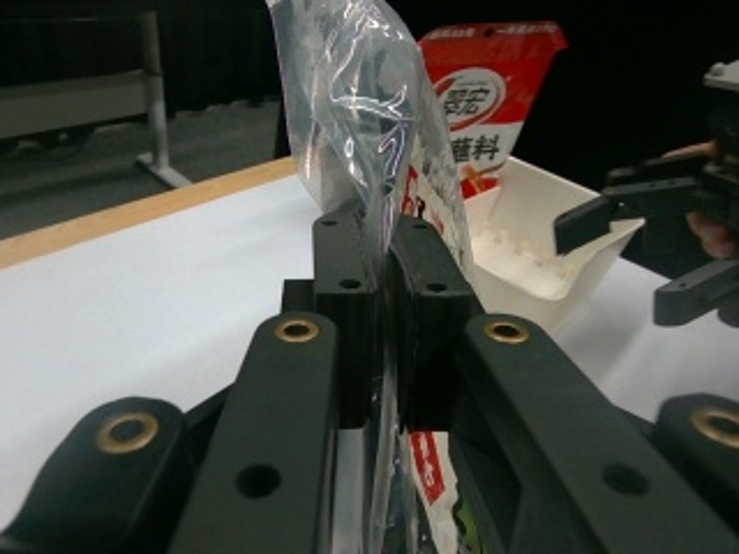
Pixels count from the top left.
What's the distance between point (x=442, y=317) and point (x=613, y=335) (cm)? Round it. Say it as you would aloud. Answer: forty-three centimetres
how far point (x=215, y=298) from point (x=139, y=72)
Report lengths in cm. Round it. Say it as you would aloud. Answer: one hundred sixty-one centimetres
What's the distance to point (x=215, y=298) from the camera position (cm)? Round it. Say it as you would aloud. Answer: forty-one centimetres
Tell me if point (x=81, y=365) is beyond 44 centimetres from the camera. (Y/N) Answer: N
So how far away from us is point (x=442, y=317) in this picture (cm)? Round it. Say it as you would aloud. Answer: eight centimetres
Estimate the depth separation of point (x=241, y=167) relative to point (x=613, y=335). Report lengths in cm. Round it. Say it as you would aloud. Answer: one hundred fifty-eight centimetres
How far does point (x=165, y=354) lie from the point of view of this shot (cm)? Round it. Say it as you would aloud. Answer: thirty-six centimetres
